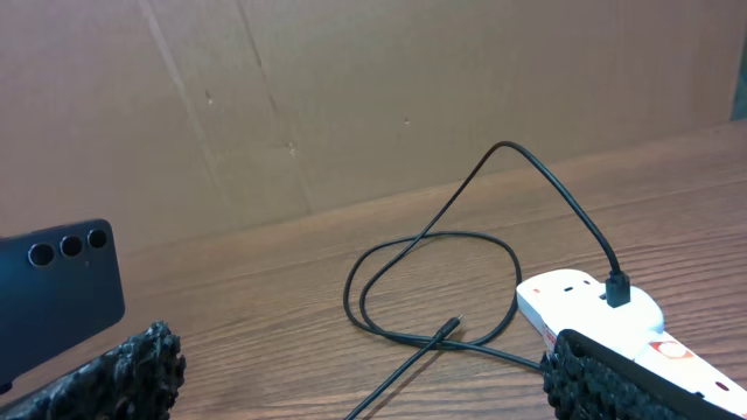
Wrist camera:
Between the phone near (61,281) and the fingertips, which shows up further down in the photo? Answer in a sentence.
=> The fingertips are further down in the photo.
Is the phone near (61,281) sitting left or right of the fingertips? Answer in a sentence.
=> In the photo, the phone near (61,281) is found to the left of the gripper.
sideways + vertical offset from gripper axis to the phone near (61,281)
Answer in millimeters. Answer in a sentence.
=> To line the gripper up with the phone near (61,281) in its own frame, it should move 189 millimeters left and 65 millimeters down.
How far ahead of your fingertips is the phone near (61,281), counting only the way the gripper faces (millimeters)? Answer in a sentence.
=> Measured along the approach axis, the fingertips are short of the phone near (61,281) by 116 millimeters.
